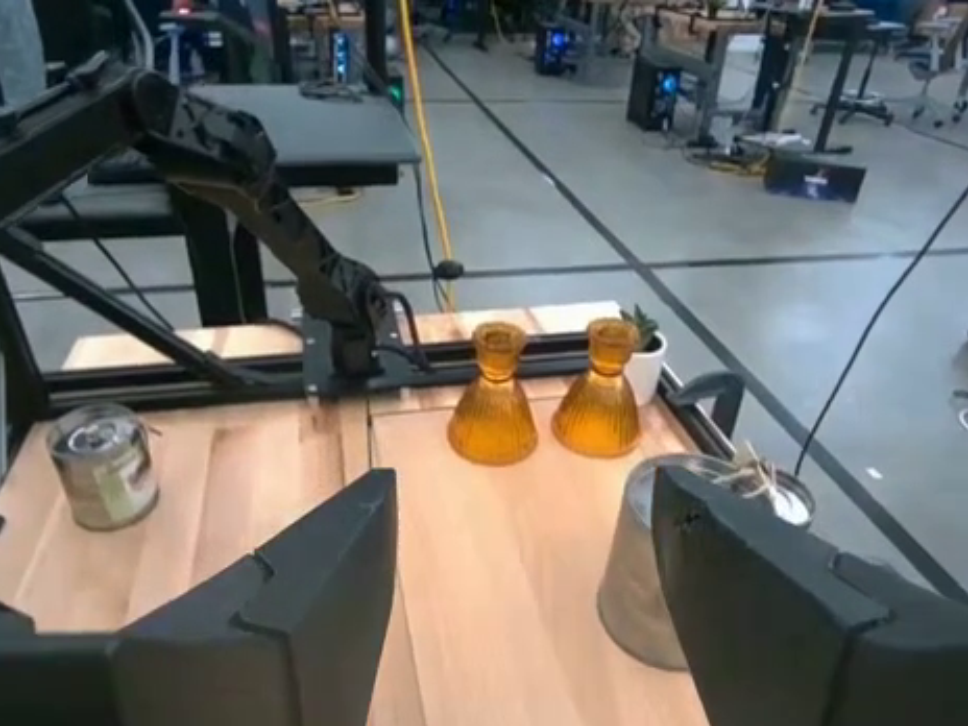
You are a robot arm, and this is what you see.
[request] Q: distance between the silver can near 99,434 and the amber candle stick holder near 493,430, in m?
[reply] Approximately 0.36 meters
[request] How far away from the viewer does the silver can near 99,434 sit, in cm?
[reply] Approximately 60 centimeters
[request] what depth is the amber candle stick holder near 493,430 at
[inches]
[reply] Approximately 20 inches
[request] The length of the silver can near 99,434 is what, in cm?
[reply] Approximately 11 centimeters
